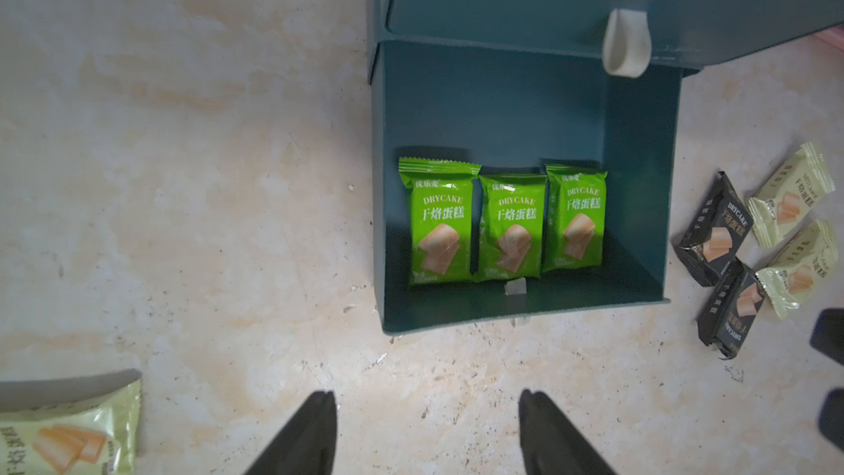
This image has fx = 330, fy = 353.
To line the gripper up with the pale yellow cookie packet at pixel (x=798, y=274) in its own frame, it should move 36.8 centimeters right and 10.6 centimeters down.
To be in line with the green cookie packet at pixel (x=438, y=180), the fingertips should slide 1.7 centimeters right.
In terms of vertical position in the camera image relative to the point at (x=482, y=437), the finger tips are further up.
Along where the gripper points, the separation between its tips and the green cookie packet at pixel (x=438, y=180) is 12.7 centimeters.
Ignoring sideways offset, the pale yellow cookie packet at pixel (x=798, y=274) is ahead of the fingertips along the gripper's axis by 18.7 centimeters.
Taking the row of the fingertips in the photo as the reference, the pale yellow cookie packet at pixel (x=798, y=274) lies above it.
